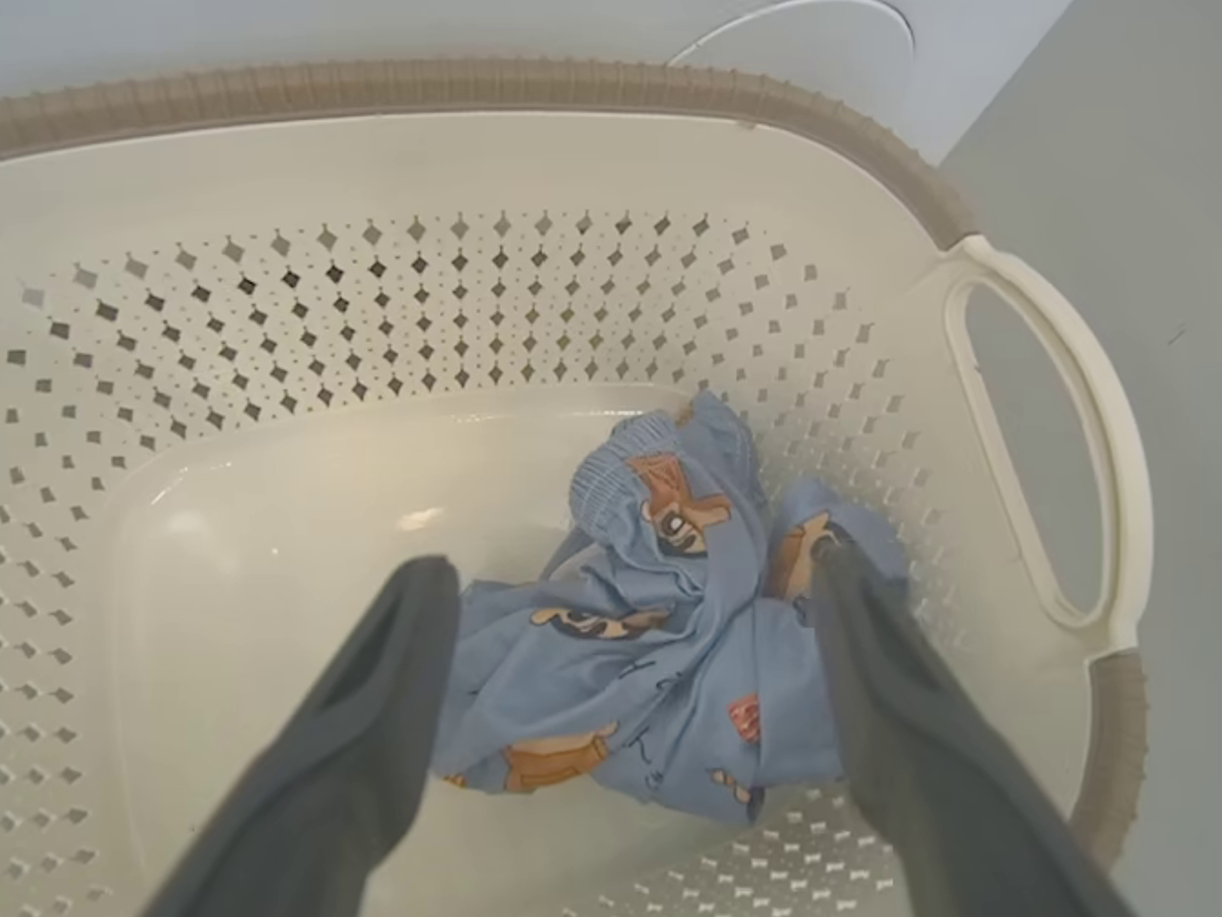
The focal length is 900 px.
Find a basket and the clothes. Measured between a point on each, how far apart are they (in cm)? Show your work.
Basket: pixel (42, 510), depth ≈ 25.0 cm
Clothes: pixel (644, 657), depth ≈ 25.4 cm
Gap in the image plane ≈ 17.5 cm
Depth gap = 25.4 − 25.0 = 0.4 cm
Straight-line distance = √(gap in the image plane² + depth gap²) = √(17.5² + 0.4²) = 17.5 cm
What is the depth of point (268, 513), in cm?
31.9
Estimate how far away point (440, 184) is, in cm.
24.7
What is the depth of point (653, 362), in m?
0.339
